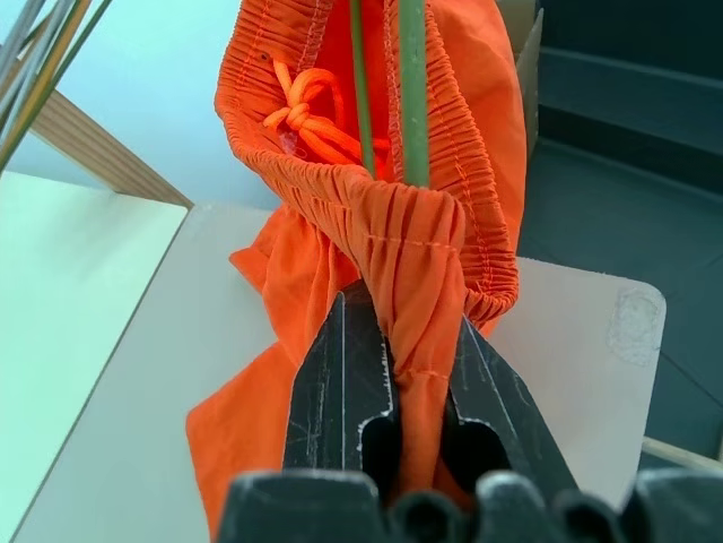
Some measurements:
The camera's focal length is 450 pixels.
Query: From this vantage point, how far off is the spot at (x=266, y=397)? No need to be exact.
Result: about 316mm
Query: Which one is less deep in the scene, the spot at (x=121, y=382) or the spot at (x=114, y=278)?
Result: the spot at (x=121, y=382)
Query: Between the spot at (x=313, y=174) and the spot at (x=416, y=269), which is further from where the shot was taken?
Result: the spot at (x=313, y=174)
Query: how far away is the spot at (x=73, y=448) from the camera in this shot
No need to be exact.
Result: about 371mm
